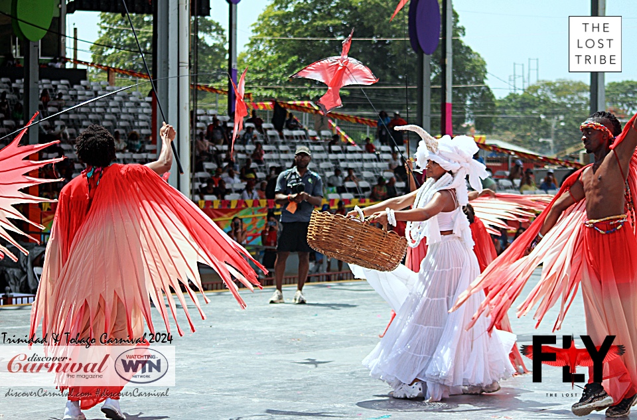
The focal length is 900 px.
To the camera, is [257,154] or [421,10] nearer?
[421,10]

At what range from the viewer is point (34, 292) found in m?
10.9

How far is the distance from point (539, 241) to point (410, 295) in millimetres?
903

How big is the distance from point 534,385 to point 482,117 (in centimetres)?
5525

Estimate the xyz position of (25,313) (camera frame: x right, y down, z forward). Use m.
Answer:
(-3.09, 1.09, 9.53)

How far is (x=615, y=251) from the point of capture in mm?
5199

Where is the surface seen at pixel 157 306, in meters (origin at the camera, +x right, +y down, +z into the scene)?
(-0.87, 0.52, 4.91)

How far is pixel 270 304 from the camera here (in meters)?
10.5

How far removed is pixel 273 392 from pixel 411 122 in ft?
71.2

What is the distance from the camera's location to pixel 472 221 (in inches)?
267

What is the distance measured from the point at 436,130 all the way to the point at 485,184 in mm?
35243

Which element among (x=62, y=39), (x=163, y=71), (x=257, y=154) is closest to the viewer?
(x=163, y=71)

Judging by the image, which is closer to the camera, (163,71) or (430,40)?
(163,71)

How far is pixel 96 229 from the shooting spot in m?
5.08

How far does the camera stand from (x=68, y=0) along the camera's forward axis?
1209 inches

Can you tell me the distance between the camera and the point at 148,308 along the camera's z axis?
4938 millimetres

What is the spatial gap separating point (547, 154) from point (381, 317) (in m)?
53.7

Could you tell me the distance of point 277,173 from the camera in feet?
61.0

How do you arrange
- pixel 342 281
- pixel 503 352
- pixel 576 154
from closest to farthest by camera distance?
pixel 503 352 < pixel 342 281 < pixel 576 154

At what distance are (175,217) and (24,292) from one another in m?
6.40

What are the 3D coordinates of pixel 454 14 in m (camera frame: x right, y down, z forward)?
(8.76, -12.58, 58.12)

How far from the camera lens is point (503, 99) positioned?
6384 centimetres
